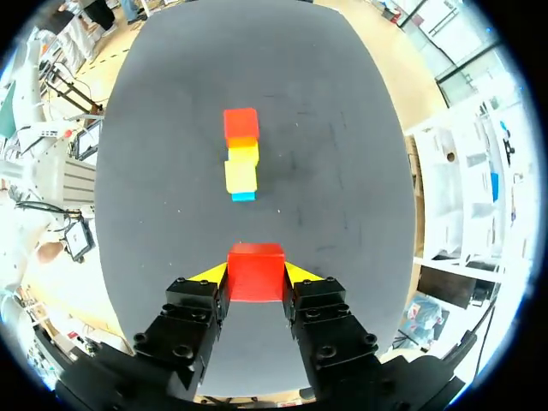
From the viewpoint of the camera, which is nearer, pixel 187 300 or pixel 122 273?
pixel 187 300

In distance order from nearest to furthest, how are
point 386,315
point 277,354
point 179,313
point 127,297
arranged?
point 179,313, point 127,297, point 277,354, point 386,315

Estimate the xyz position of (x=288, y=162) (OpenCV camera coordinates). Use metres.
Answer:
(0.042, -0.059, 0.280)

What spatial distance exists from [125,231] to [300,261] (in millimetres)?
304

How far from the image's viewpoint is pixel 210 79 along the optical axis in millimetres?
274

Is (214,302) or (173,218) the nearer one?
(214,302)

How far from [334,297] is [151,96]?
39.9 centimetres

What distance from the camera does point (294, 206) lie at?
0.28 metres

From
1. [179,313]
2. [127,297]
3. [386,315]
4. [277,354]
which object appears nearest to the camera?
[179,313]

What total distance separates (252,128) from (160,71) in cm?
31.0

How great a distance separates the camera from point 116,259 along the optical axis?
0.789 feet

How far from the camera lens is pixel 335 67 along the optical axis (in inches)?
11.96

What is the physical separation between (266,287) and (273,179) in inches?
7.83

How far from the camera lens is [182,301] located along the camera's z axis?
6.7 centimetres

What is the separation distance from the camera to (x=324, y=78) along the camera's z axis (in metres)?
0.30

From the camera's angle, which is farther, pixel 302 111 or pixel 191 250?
pixel 302 111

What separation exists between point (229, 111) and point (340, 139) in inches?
8.70

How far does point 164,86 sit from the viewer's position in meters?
0.27

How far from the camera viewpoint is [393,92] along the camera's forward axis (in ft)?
3.81

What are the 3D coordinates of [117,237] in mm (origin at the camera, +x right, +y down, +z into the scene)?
(-260, 69, 244)

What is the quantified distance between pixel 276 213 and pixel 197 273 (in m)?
0.16

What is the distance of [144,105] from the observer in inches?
10.20

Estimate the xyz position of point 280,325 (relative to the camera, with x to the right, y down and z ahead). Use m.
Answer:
(0.032, 0.226, 0.265)
